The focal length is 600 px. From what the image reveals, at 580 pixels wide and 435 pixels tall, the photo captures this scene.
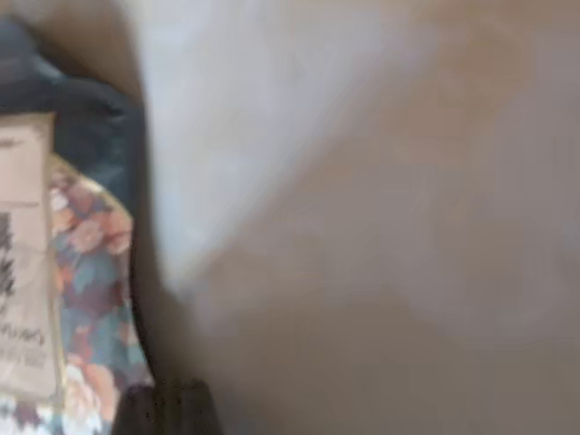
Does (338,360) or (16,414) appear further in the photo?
(16,414)

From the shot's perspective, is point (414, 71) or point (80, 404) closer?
point (414, 71)

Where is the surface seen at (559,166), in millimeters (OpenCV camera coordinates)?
(27, -6, 70)

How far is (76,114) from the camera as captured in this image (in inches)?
3.58

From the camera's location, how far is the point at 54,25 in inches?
3.81

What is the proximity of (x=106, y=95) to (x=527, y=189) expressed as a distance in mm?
58

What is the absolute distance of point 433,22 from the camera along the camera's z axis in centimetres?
7.0

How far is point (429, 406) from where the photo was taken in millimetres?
86

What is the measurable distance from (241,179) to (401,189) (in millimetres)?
23

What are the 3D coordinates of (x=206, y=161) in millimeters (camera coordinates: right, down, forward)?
(-13, -8, 91)

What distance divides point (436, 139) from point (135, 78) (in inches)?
1.82

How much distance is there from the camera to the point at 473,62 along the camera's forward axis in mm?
70

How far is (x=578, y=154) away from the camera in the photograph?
0.069 m

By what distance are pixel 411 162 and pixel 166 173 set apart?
0.039 metres

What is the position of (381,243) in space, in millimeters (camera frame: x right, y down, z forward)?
(11, 2, 82)

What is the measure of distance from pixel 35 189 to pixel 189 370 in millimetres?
39

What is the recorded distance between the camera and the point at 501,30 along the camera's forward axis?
0.221 feet

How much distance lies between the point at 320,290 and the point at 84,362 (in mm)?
42

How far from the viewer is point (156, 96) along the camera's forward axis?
9.1 cm

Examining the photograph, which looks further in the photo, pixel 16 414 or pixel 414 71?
pixel 16 414

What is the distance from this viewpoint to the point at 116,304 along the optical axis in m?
0.096
